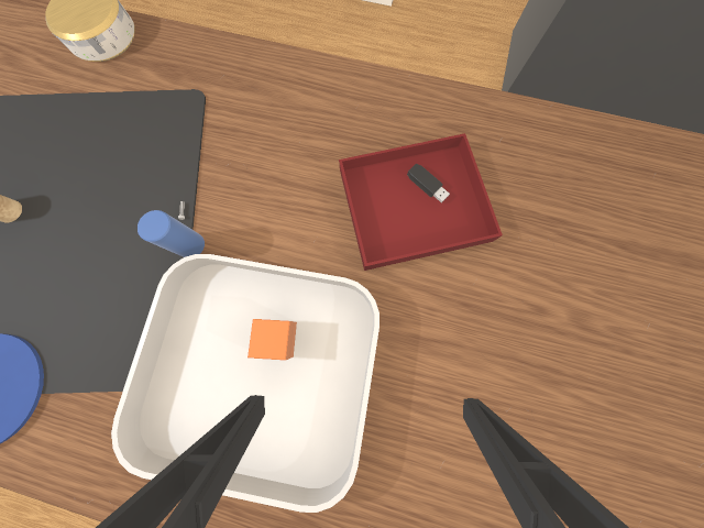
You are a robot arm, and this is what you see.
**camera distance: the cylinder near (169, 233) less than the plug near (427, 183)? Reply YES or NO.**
YES

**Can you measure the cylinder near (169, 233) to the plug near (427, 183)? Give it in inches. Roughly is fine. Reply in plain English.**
The plug near (427, 183) lies at a distance from the cylinder near (169, 233) of about 10in.

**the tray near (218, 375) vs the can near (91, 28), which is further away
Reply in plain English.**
Between the can near (91, 28) and the tray near (218, 375), the one that lies farther from the camera is the can.

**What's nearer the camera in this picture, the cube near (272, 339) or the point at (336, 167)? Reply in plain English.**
For the cube near (272, 339) versus the point at (336, 167), closer to the camera is the cube near (272, 339).

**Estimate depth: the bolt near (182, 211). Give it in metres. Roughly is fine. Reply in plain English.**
Along the camera's viewing axis, the bolt near (182, 211) is 0.31m out.

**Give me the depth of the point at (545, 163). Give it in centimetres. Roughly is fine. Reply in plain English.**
The camera sees the point at (545, 163) at a depth of 33cm.

